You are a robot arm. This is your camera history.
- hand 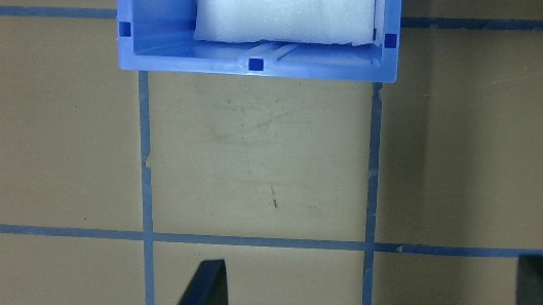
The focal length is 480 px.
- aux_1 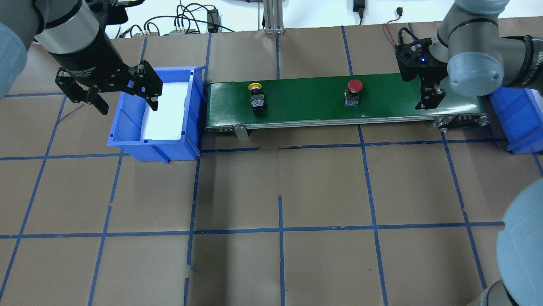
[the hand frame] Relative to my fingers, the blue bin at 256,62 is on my left.
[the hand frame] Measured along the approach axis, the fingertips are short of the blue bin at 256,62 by 0.18 m.
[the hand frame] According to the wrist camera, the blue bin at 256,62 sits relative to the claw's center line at 0.06 m up.
